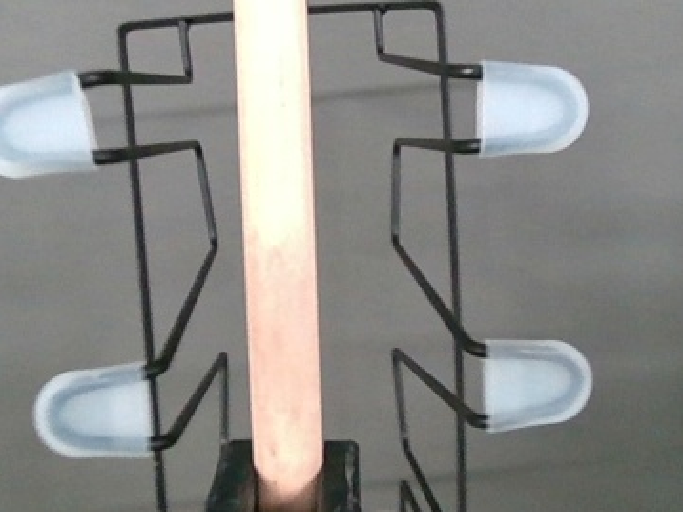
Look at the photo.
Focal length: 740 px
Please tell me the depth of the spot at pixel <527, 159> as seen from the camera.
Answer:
0.440 m
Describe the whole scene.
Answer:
A black wire rack with pale, translucent rounded tips on its side loops is seen against a plain grey surface. A long, light pinkish-tan bar runs down the middle of the view, with its lower end between two dark pieces at the bottom edge that look like gripper jaws.
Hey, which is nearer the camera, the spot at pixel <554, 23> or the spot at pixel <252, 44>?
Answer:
the spot at pixel <252, 44>
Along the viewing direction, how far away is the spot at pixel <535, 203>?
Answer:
0.445 m
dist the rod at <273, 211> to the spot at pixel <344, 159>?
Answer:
0.309 m
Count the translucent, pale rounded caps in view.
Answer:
Four caps.
